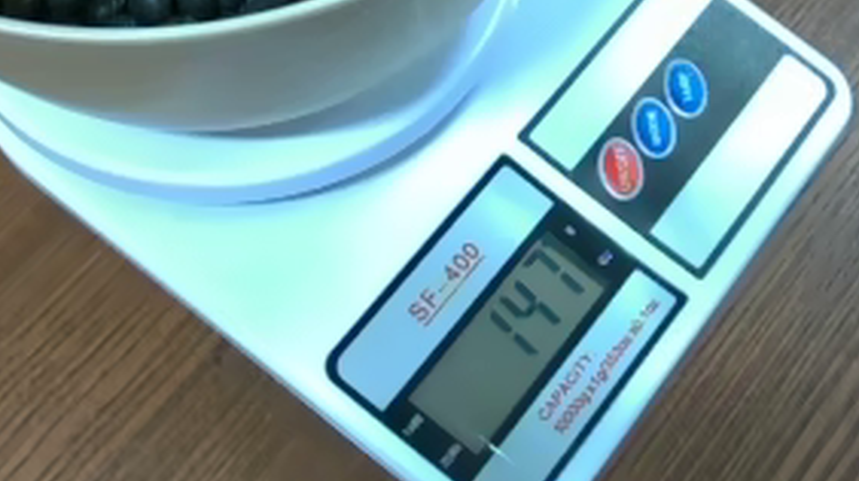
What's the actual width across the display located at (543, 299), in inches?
0.8

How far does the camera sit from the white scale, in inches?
9.0

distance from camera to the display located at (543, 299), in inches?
9.0

